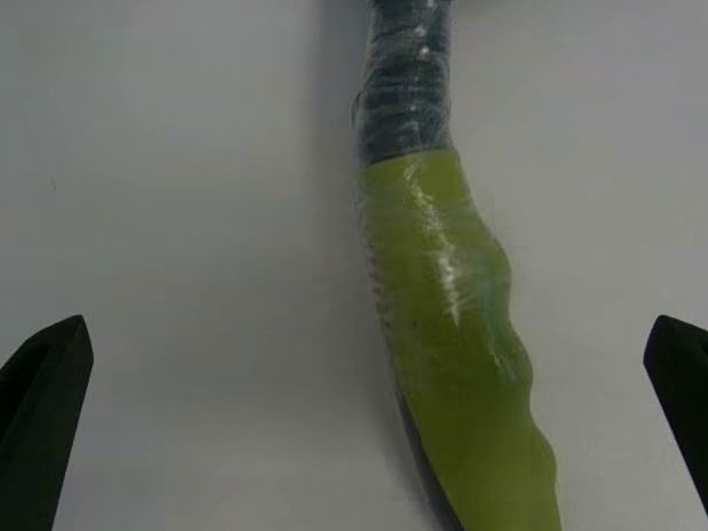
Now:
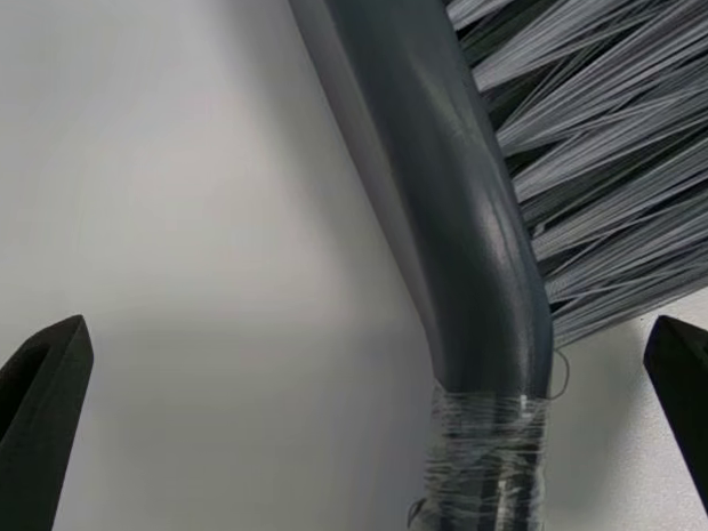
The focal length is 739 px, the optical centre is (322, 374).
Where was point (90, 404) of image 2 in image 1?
[119, 83]
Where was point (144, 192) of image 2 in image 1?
out of view
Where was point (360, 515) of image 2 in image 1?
[330, 158]
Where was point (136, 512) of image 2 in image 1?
[159, 164]
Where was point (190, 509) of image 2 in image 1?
[199, 160]
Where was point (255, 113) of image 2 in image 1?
out of view
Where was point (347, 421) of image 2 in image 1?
[318, 84]
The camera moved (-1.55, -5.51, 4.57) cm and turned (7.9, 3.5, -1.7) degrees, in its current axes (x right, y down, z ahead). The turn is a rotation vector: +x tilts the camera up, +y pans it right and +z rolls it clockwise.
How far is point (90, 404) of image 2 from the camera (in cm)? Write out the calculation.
Same point in image 1: (119, 83)
Lens distortion: small
Corrected for the turn = (119, 83) rotated by (-7.9, -3.5, 1.7) degrees = (87, 185)
Parallax in y = 185 − 404 = -219 px
Pixels from centre = 185 − 374 = -189 px
Depth = (focal length × move down − pixels from centre × move ahead) / parallax = (739 × (-5.51) − (-189) × 4.57) / (-219) = (-4071.89 − (-863.73)) / (-219) = -3208.16 / (-219) = 14.6 cm
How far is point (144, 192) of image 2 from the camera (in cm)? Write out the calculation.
Same point in image 1: out of view, so can't triangulate
Estimated depth ≈ 14.7 cm
